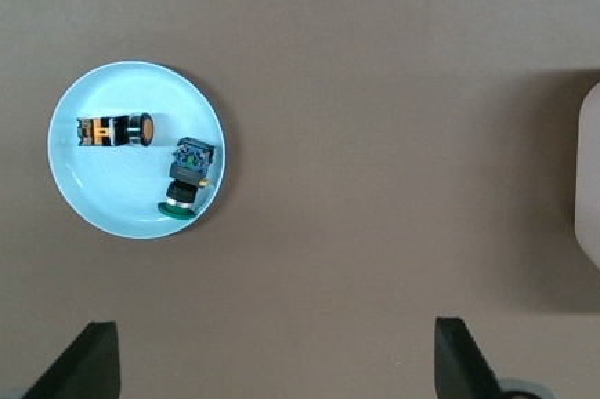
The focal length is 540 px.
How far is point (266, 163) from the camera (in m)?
0.558
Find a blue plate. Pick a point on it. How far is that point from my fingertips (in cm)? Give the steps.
Where the fingertips would meet: pixel (280, 329), depth ≈ 16.4 cm
Blue plate: pixel (114, 187), depth ≈ 57.0 cm
Ahead = object depth - fingertip depth = 57.0 - 16.4 = 40.6 cm
Right of the fingertips ≈ -20.3 cm
Down from the fingertips ≈ 0.1 cm
Total distance = sqrt(ahead^2 + right^2 + down^2) = sqrt(40.6^2 + (-20.3)^2 + 0.1^2) = 45.4 cm
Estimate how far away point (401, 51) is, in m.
0.534
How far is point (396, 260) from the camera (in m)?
0.564
